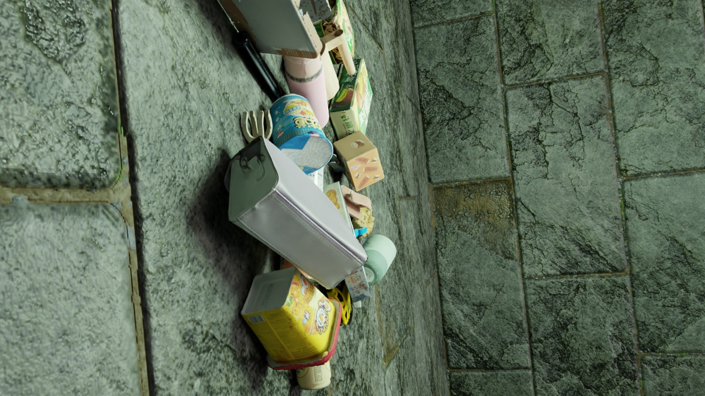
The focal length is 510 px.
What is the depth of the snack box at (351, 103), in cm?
128.8
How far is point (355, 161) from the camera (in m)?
1.157
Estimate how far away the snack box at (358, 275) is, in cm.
103.3
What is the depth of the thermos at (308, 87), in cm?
89.5
